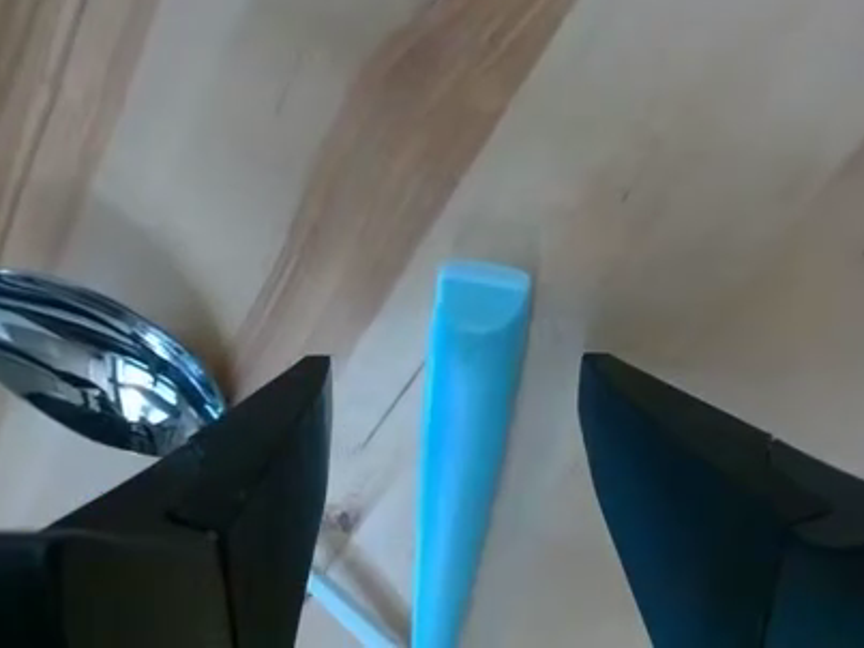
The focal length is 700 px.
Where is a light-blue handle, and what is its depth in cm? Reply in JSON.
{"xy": [477, 337], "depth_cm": 10.6}
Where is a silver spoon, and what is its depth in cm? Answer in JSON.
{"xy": [67, 348], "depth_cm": 12.1}
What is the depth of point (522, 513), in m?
0.12
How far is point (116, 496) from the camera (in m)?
0.06
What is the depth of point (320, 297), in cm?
11.8
